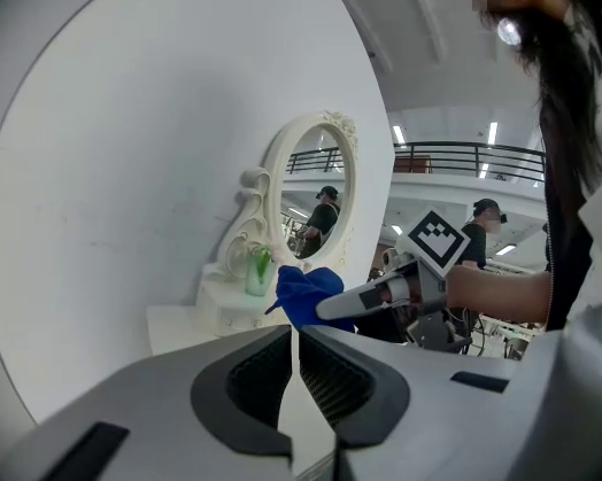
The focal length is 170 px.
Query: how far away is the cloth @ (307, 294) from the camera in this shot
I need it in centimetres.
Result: I'd say 19.8 centimetres.
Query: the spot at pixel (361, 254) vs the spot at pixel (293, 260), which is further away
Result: Farther: the spot at pixel (361, 254)
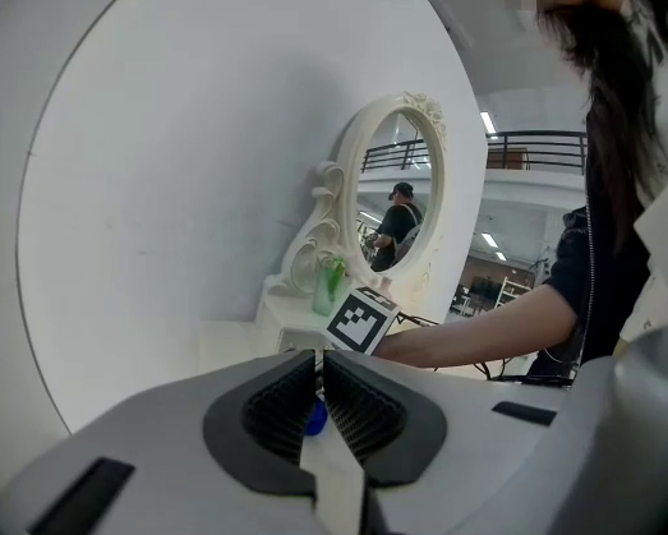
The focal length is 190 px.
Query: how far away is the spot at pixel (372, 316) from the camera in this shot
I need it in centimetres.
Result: I'd say 20.5 centimetres.
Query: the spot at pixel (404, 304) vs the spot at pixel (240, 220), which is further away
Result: Farther: the spot at pixel (404, 304)
